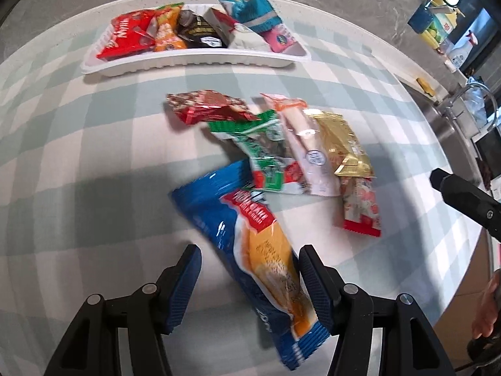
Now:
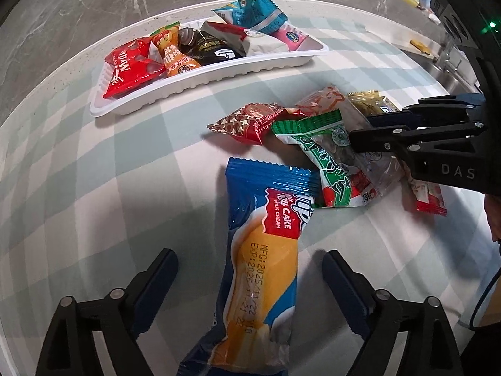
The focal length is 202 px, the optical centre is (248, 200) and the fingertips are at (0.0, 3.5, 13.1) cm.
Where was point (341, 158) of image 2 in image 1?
[277, 152]
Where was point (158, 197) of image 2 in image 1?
[108, 154]
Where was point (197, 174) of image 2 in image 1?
[143, 142]
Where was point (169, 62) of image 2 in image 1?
[160, 39]
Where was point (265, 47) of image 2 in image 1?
[247, 43]
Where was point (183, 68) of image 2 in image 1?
[169, 47]
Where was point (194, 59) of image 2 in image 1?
[182, 40]
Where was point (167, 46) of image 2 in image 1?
[163, 24]
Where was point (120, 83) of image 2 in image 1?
[114, 48]
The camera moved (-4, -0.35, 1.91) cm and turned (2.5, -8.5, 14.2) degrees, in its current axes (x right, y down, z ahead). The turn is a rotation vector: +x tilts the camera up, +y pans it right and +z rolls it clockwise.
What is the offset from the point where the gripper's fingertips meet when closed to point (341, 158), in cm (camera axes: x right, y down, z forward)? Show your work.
In image 1: (277, 152)
Lens distortion: too large to triangulate
Estimated depth: about 14.8 cm
Right of the camera: about 7.5 cm
Down from the camera: about -3.4 cm
Offset = (right, down, depth) - fingertips = (7.5, -3.4, 14.8) - (0.0, 3.5, 13.1) = (7.5, -6.9, 1.7) cm
Between the fingers? no
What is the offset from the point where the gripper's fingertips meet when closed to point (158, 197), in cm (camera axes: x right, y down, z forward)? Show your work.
In image 1: (108, 154)
Lens distortion: too large to triangulate
Estimated depth: about 15.5 cm
Right of the camera: about -7.4 cm
Down from the camera: about -0.3 cm
Offset = (right, down, depth) - fingertips = (-7.4, -0.3, 15.5) - (0.0, 3.5, 13.1) = (-7.4, -3.8, 2.4) cm
Between the fingers? no
